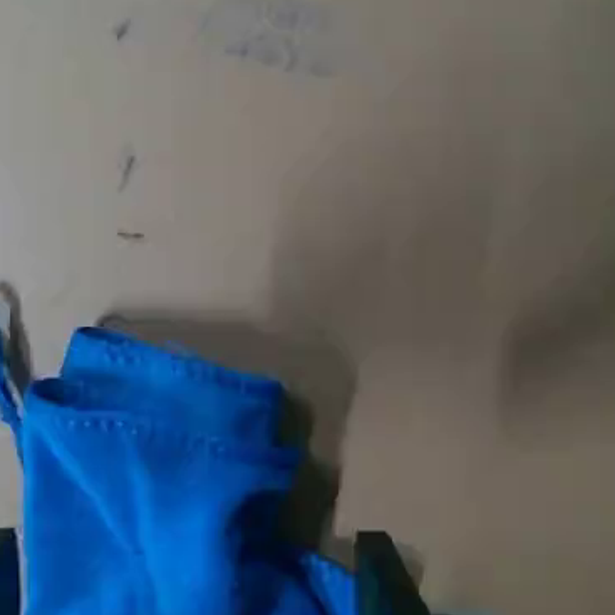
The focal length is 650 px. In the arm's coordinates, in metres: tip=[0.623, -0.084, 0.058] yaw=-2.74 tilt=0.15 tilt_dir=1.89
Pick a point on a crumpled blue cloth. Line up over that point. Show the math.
Crumpled blue cloth: pixel (175, 513)
Going straight down, the gripper lands at: (196, 499)
Error right in the image ≈ -0.006 m
Error up in the image ≈ -0.006 m
Image right, in the arm's axes = (cos(yaw), sin(yaw)) = (cos(-2.74), sin(-2.74)) = (-0.920, -0.391)
Image up, in the arm's axes = (-sin(yaw), cos(yaw)) = (0.391, -0.920)
Move = error right * image right + error up * image up = -0.006 * (-0.920, -0.391) + (-0.006) * (0.391, -0.920) = (0.003, 0.008) m
Goal = tip + move = (0.623, -0.084) + (0.003, 0.008) = (0.626, -0.076) m
Length of the move = sqrt(0.003^2 + 0.008^2) = 0.009 m
Lined up already (within 0.02 m)? 0.009 < 0.02, so yes
